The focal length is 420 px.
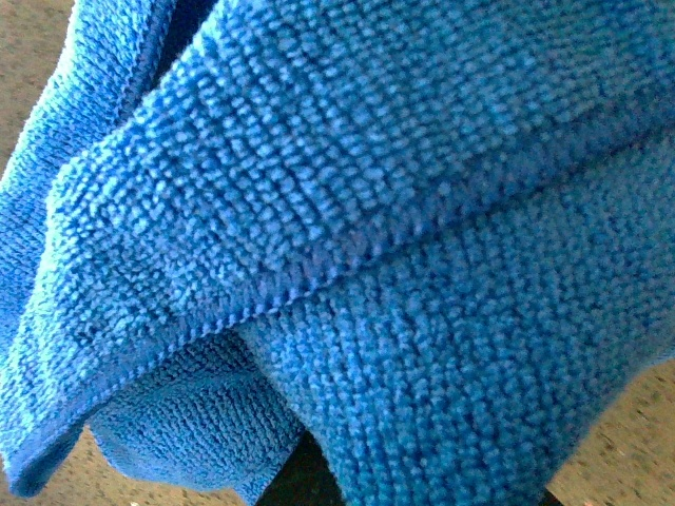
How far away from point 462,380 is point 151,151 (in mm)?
52

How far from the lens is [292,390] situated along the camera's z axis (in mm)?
63

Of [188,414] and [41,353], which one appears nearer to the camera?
[41,353]

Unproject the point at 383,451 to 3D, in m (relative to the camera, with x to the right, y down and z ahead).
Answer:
(0.006, 0.026, 0.055)

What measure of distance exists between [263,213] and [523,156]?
0.04 m

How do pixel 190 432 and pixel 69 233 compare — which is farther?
pixel 190 432

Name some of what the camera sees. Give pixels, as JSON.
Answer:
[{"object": "towel", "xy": [348, 233]}]

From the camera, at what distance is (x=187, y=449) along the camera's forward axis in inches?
3.53

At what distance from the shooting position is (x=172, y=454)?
9.1 cm

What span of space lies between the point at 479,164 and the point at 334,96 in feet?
0.07

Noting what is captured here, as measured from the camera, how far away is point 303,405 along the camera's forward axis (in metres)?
0.06

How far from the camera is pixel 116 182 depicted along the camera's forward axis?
57 millimetres

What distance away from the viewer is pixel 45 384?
0.207ft

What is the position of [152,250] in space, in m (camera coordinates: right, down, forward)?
(-0.026, -0.001, 0.058)

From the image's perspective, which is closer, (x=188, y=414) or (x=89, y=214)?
(x=89, y=214)

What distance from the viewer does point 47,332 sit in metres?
0.06

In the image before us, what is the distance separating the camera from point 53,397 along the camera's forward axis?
0.06 m

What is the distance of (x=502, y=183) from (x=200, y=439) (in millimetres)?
77
